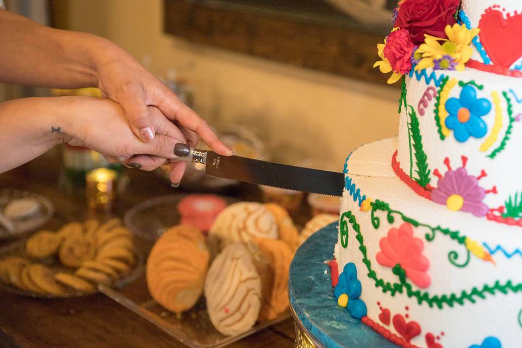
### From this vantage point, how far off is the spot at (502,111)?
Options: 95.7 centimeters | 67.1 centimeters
95.7 centimeters

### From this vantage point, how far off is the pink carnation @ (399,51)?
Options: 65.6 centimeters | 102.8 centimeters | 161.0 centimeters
102.8 centimeters

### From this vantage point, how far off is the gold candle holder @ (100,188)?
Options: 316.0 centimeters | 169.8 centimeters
169.8 centimeters

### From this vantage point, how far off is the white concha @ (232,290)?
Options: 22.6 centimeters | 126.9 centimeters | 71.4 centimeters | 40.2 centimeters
126.9 centimeters

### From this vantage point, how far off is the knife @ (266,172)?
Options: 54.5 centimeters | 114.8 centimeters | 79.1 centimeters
114.8 centimeters

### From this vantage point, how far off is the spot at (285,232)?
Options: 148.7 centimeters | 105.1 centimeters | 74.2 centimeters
148.7 centimeters

